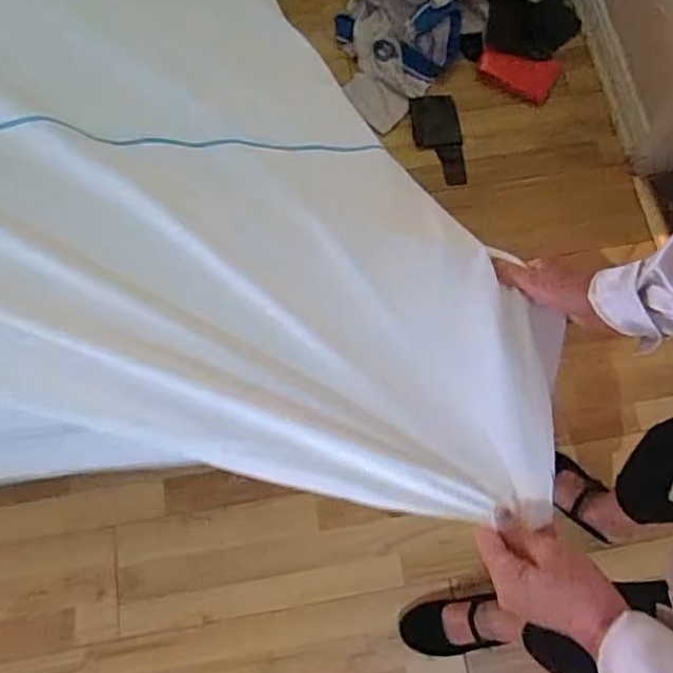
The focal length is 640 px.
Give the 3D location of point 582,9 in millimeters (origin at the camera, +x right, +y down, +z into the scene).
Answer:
(632, -840, 1560)

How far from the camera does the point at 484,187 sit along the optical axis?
1380mm

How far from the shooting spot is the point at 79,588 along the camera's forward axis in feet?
3.858

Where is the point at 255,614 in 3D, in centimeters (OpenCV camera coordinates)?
(-13.9, 48.5, 115.2)

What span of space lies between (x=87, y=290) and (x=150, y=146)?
214 mm

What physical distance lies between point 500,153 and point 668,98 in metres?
0.379

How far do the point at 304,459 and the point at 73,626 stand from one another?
0.821 meters

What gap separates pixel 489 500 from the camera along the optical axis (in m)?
0.535

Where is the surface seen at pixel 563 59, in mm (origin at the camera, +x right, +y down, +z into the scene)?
(528, -644, 1417)

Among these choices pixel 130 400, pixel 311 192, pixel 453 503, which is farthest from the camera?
pixel 311 192

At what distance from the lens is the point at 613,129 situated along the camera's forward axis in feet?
4.473

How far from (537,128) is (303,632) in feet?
3.745

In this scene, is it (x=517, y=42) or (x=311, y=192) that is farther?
(x=517, y=42)

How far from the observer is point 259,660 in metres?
1.132

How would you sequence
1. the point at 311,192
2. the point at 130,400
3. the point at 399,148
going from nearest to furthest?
the point at 130,400
the point at 311,192
the point at 399,148

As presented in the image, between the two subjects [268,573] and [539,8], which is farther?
[539,8]

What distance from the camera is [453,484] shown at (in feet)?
1.796

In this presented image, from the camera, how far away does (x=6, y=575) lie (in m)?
1.195

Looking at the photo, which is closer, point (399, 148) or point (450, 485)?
point (450, 485)

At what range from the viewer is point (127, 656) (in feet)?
3.755

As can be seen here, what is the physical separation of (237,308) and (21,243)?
0.249m

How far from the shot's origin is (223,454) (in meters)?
0.611

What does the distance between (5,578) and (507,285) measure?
105.2 cm
